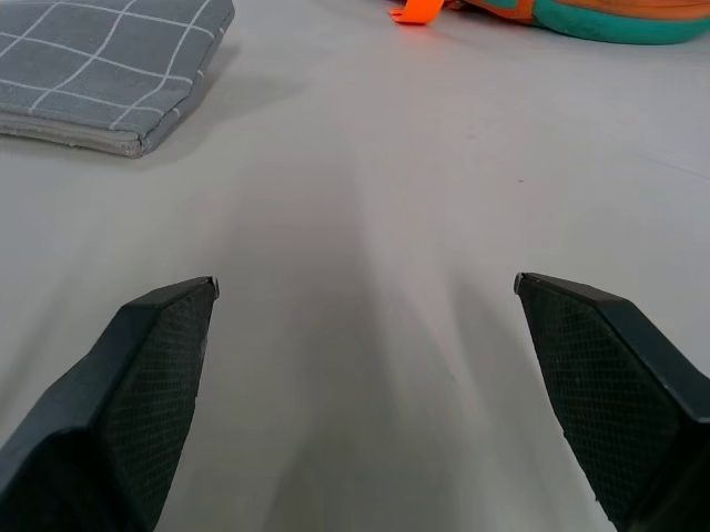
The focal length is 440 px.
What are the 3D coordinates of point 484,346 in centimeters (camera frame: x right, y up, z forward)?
(3.9, -2.4, 12.7)

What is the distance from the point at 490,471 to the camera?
100 millimetres

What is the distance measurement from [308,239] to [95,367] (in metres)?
0.101

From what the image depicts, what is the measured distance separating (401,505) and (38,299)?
11.7cm

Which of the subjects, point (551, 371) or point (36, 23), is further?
point (36, 23)

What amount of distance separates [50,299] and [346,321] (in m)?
0.088

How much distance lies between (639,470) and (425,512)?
0.048 metres

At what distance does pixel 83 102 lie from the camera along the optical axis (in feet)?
0.620

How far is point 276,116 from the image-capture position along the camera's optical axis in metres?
0.220

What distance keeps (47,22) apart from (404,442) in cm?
25.6

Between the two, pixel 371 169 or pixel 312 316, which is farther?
pixel 371 169

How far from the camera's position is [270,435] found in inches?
4.12

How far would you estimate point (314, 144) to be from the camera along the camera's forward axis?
0.206m

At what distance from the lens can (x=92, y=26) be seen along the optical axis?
0.705 feet

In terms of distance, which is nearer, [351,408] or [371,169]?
[351,408]

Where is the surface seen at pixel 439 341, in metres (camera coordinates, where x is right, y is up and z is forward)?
(0.026, -0.023, 0.128)

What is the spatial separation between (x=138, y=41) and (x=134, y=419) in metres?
0.214

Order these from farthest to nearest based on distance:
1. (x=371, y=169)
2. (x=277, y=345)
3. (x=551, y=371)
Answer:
1. (x=371, y=169)
2. (x=277, y=345)
3. (x=551, y=371)

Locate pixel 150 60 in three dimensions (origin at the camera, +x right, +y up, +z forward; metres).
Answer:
(-0.097, 0.099, 0.211)

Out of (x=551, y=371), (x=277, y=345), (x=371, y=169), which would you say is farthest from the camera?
(x=371, y=169)

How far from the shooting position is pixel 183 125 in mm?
209

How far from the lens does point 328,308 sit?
0.136m

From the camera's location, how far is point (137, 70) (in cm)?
20.7
